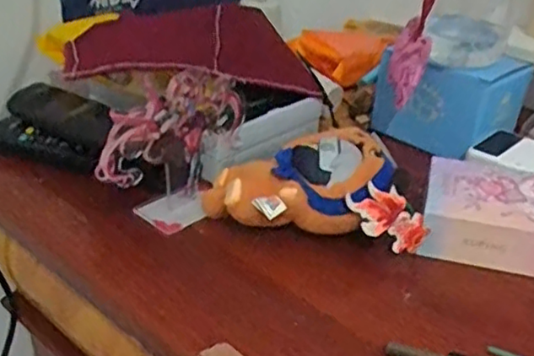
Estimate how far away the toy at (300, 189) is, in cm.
49.3
